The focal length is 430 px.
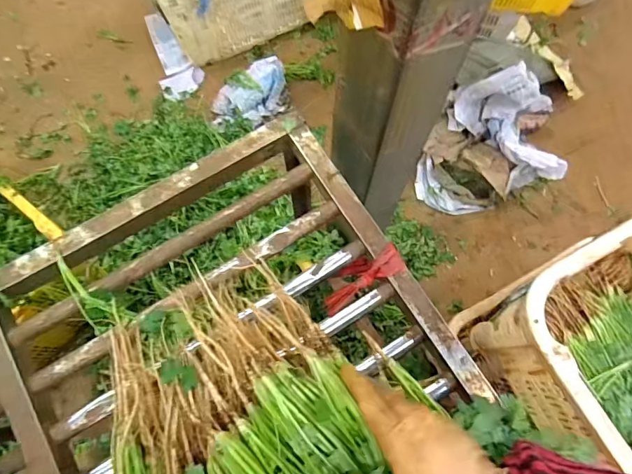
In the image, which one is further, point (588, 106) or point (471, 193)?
point (588, 106)

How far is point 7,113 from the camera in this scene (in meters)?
1.509

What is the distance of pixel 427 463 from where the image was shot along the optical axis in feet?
0.978

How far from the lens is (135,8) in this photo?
5.371 feet

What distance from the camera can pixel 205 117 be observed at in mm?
1436

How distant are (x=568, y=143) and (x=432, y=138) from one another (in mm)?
616

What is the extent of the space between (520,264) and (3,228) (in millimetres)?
1446

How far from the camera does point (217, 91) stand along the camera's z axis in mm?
1518

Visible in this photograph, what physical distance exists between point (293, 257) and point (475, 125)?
834mm

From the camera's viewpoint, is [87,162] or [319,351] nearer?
[319,351]

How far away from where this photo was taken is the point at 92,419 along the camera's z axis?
1.471 ft

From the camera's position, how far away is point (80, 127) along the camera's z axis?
59.16 inches

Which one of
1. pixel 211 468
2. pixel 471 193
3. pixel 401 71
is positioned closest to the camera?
pixel 211 468

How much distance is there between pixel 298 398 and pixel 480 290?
112.2cm

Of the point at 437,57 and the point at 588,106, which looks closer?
the point at 437,57

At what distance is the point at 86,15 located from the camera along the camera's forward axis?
5.486 ft

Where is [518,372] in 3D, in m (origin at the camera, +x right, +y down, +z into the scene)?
(0.345, 0.231, 0.722)

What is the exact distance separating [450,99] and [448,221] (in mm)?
381

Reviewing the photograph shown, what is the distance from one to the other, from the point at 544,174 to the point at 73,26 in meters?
1.743

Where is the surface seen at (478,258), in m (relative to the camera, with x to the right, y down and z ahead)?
(0.523, 0.069, 1.373)

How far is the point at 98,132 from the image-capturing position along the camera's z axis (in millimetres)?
1489

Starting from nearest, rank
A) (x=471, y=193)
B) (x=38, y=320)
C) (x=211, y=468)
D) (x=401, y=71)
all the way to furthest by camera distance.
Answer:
(x=211, y=468)
(x=401, y=71)
(x=38, y=320)
(x=471, y=193)

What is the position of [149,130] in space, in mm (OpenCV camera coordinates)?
(-560, -357, 1469)
